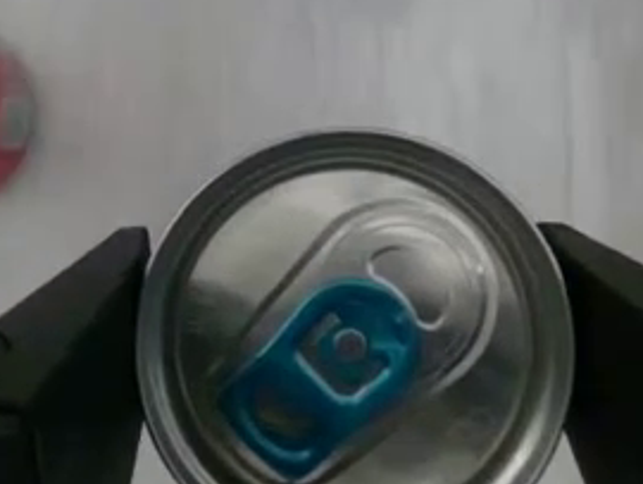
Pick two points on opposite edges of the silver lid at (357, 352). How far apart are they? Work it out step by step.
True size ≈ 4.9 cm
Opposite edges: (139, 352), (570, 352)
Size in the image = 570 − 139 = 431 px
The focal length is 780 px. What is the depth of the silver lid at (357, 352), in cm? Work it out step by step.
Distance = focal length × true size ÷ size in the image = 780 × 4.9 ÷ 431 = 8.9 cm
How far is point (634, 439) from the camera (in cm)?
8.2
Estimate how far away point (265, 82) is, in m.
0.263
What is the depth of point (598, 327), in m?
0.088
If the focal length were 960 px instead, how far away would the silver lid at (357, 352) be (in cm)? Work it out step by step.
Distance = focal length × true size ÷ size in the image = 960 × 4.9 ÷ 431 = 10.9 cm
